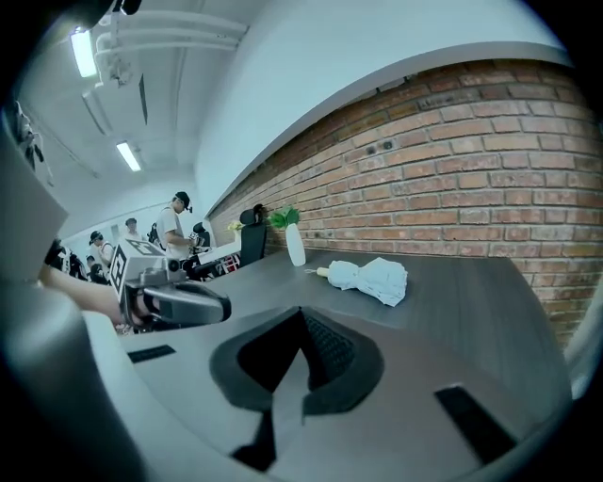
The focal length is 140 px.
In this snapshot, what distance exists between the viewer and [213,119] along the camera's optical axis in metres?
1.38

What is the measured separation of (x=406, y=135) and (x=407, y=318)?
1.970ft

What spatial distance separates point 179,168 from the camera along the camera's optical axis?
9.913 feet

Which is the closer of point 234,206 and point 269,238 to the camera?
point 269,238

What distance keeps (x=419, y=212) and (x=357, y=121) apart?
0.46 metres

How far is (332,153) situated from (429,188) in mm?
458

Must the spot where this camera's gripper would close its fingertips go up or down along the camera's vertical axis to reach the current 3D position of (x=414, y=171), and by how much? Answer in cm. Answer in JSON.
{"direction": "up", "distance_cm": 30.0}

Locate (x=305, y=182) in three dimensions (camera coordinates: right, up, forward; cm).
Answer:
(2.3, 33.8, 81.8)

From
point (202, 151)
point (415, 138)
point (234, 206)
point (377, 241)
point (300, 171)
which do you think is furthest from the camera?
point (202, 151)

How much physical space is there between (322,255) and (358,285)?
0.40m

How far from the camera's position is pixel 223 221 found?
97.03 inches

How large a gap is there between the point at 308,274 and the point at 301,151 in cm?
69.5

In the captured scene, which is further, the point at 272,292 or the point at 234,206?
the point at 234,206

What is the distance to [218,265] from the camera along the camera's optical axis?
1405 mm

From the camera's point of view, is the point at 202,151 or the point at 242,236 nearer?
the point at 242,236

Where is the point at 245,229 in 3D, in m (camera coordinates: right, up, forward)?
(-0.569, 0.093, 1.375)

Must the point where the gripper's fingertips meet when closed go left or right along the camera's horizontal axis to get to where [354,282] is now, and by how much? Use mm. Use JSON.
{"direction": "right", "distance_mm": 157}

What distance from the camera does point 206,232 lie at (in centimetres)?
245.8

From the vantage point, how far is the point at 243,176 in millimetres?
1235

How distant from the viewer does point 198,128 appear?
211.4 centimetres

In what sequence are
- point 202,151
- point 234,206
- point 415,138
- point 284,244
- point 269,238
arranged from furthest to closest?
point 202,151 → point 234,206 → point 269,238 → point 284,244 → point 415,138

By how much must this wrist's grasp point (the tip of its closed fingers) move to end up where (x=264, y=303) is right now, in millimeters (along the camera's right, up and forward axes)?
(-122, -170, 347)

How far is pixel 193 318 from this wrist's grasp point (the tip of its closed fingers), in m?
0.11

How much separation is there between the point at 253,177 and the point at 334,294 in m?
1.25

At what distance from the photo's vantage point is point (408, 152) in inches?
16.09

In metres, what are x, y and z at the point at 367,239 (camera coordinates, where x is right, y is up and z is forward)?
(0.313, -0.005, 0.639)

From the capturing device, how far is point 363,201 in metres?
0.60
